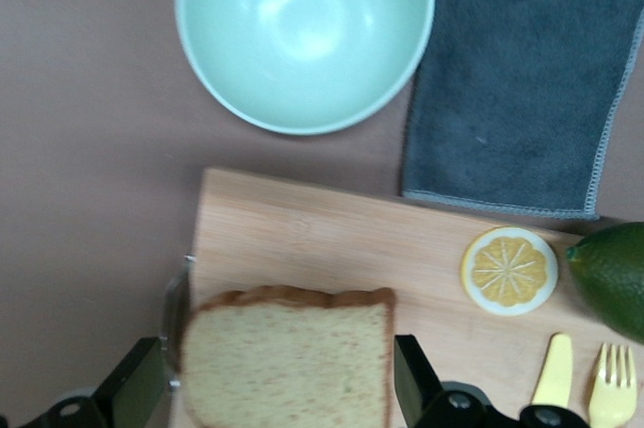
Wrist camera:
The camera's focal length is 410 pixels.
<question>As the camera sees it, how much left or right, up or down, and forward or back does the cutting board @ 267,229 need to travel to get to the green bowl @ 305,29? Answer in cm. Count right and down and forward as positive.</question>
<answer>[2.6, -12.5, -2.5]</answer>
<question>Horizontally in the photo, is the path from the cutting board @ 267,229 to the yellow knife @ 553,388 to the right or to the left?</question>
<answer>right</answer>
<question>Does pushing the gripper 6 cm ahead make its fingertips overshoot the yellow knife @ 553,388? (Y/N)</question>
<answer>N</answer>
